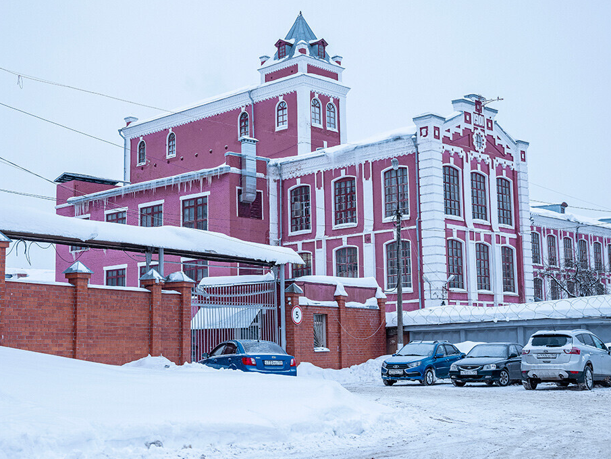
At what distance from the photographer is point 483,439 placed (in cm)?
1150

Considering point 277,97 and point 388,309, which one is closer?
point 388,309

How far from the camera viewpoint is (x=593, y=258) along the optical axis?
56505 millimetres

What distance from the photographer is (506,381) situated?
24.8m

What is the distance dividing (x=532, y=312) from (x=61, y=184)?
29107 mm

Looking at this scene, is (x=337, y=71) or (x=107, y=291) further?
(x=337, y=71)

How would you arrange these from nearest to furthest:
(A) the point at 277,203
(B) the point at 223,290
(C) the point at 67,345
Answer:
1. (C) the point at 67,345
2. (B) the point at 223,290
3. (A) the point at 277,203

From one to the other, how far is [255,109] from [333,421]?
1449 inches

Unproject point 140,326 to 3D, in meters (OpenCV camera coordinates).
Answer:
(-4.34, 2.56, 20.62)

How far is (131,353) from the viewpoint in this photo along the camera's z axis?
20.3 metres

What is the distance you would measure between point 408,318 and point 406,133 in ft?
30.2

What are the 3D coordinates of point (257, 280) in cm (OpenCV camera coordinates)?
(-171, 180, 2808)

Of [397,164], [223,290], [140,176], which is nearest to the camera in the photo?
[223,290]

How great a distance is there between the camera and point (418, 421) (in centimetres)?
1385

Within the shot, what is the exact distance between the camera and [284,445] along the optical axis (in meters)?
10.8

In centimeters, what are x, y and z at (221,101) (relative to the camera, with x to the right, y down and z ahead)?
(-529, -800, 4916)

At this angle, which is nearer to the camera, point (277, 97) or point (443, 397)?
point (443, 397)

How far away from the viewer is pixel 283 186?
42.6 metres

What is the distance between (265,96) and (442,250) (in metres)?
16.0

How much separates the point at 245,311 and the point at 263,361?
4.83 metres

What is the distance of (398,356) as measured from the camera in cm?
2621

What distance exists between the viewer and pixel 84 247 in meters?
22.3

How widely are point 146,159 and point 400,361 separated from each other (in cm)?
3163
